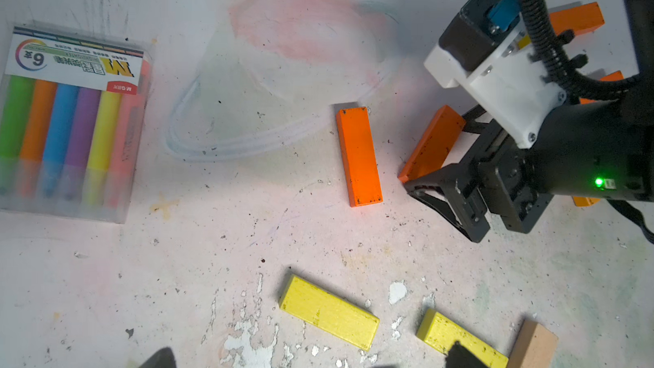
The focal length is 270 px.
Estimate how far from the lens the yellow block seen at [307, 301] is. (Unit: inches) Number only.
9.6

